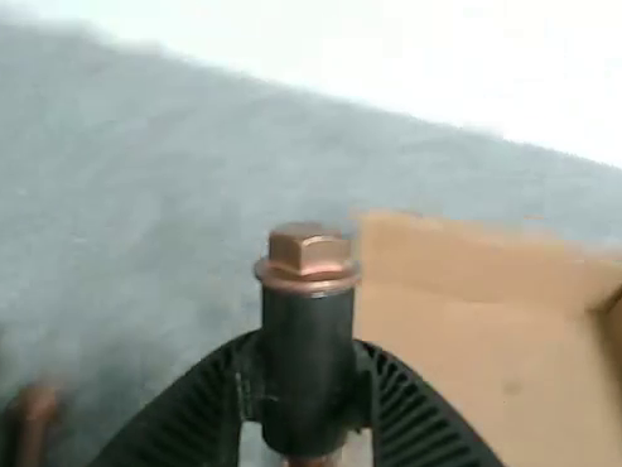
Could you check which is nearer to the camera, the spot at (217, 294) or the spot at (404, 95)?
spot at (217, 294)

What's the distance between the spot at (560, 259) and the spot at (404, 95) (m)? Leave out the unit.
0.203

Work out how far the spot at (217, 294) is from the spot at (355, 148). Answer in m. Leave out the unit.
0.171

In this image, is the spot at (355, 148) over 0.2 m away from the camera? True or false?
true

